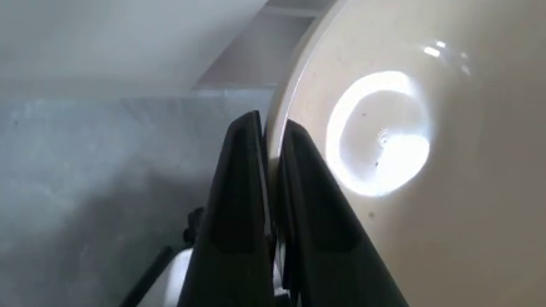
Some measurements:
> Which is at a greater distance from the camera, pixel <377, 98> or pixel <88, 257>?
pixel <88, 257>
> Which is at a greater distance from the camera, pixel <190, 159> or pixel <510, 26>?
pixel <190, 159>
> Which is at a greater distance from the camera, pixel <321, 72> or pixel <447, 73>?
pixel <447, 73>
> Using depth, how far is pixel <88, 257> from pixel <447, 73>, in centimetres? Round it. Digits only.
72
